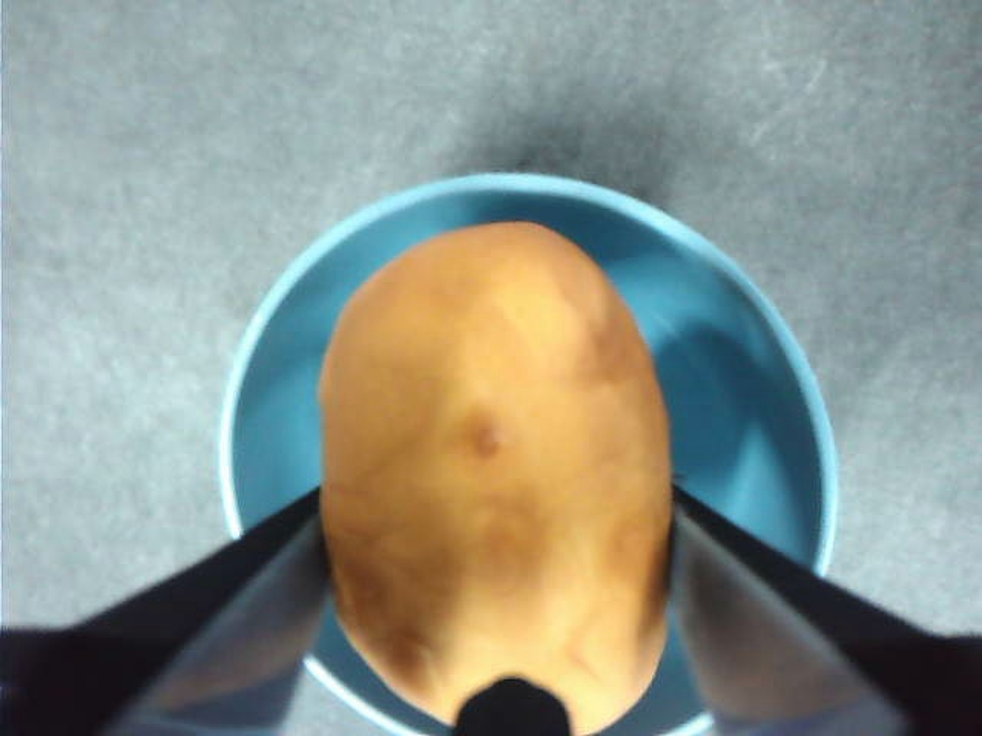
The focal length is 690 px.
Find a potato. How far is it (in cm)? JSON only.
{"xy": [496, 505], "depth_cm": 9.2}
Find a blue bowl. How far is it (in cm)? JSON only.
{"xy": [752, 433], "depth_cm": 15.0}
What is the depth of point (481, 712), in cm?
6.6
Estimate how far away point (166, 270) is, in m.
0.20
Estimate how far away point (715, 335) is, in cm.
14.7
